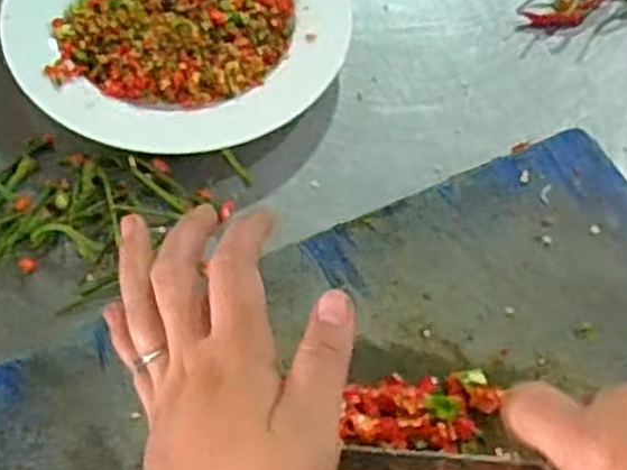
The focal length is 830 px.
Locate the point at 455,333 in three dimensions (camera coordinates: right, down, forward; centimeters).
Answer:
(6.6, 4.6, 40.0)

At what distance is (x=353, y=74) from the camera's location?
487 mm

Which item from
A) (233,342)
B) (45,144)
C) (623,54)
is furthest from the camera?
(623,54)

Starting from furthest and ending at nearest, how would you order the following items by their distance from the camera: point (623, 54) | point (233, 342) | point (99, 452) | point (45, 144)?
point (623, 54) → point (45, 144) → point (99, 452) → point (233, 342)

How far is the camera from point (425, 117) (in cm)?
47.9

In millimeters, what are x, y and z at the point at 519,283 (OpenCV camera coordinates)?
(98, 23, 413)

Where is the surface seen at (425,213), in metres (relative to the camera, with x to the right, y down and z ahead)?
(0.056, -0.011, 0.426)

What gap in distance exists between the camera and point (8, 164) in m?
0.440

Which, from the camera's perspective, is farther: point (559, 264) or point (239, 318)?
point (559, 264)

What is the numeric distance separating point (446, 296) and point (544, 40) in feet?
0.632

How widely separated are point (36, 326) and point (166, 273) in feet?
0.374

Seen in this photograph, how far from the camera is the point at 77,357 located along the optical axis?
1.245ft

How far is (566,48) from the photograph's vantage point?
0.509 m

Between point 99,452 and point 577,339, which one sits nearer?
point 99,452

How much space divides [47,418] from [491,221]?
232mm

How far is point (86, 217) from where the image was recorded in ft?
1.386

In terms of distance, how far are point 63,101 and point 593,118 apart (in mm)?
299

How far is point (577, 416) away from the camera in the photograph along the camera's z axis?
27.3cm

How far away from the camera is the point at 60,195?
0.430m

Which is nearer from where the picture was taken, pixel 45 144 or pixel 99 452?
pixel 99 452

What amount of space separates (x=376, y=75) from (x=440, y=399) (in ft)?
0.657

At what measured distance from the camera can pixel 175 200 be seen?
0.436 metres

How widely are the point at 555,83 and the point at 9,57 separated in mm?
314
